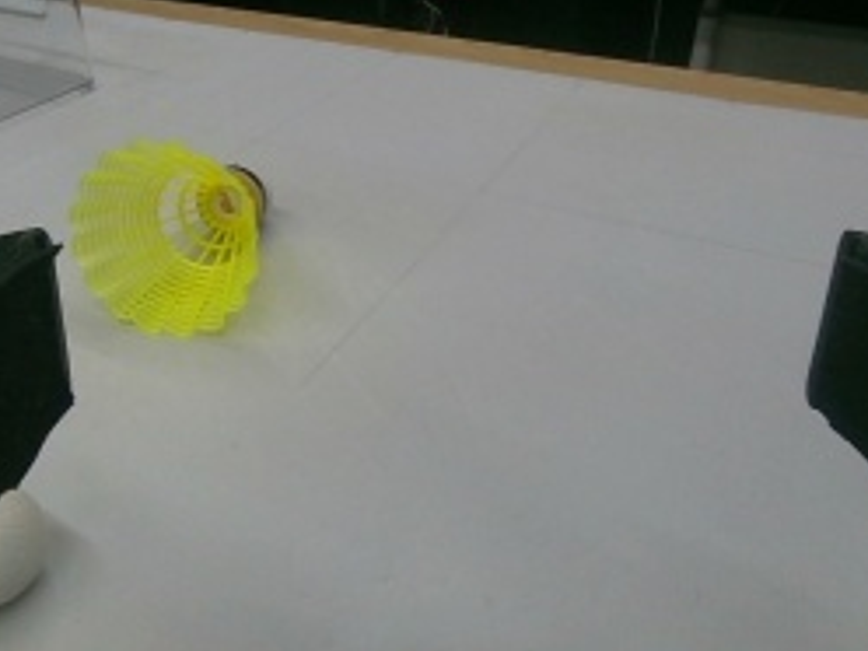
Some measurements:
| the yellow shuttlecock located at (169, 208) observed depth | 25.3 centimetres. |
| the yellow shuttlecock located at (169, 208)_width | 6.2 centimetres. |
